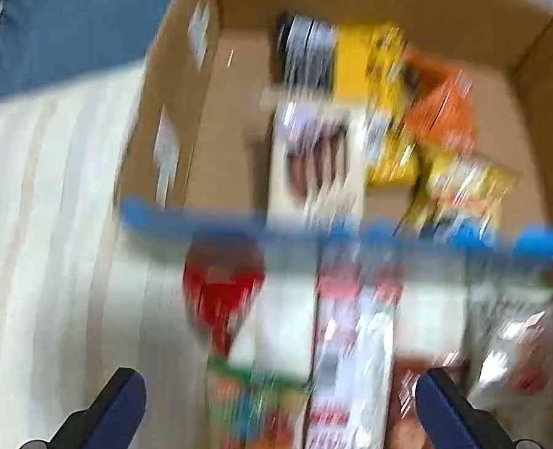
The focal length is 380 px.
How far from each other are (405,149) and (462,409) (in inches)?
8.87

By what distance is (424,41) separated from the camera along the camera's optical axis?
324 mm

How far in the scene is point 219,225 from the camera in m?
0.179

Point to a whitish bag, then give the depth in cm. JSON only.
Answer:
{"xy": [517, 359], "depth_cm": 22.4}

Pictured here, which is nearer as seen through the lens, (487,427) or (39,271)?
(487,427)

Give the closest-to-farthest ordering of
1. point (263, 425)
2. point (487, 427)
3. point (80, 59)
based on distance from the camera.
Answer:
point (487, 427) → point (263, 425) → point (80, 59)

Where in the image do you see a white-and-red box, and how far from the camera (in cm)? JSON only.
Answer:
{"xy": [350, 377], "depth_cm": 24.4}

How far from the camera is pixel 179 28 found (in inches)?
9.49

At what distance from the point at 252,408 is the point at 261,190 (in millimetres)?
158

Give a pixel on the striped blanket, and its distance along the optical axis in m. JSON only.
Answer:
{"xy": [29, 192], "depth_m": 0.271}

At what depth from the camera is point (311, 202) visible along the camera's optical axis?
0.814 feet

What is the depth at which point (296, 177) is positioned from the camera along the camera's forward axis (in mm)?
247

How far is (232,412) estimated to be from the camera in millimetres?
231

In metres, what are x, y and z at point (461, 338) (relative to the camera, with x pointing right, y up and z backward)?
(0.141, -0.084, -0.254)

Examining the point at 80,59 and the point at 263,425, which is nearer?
the point at 263,425

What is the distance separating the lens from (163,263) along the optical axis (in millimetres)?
258

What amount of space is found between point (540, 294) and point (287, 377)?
0.212 metres

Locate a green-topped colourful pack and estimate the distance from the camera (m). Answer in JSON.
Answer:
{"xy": [255, 420], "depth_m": 0.230}

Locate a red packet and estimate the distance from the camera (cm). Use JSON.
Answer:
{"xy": [224, 291], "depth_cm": 24.6}

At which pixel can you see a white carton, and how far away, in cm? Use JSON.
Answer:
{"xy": [316, 161], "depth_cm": 24.7}

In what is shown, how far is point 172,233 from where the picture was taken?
7.68 inches

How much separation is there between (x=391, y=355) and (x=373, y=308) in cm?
3.7

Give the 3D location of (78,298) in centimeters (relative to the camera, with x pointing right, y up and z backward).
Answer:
(-14.6, -5.1, -24.7)
